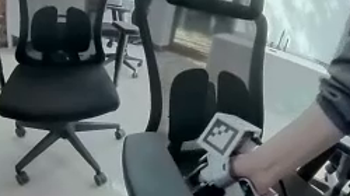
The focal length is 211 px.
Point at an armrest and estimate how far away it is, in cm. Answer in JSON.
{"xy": [149, 172], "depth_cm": 30.4}
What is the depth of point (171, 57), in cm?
64.4
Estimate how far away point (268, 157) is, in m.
0.311
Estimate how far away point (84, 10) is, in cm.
103.5
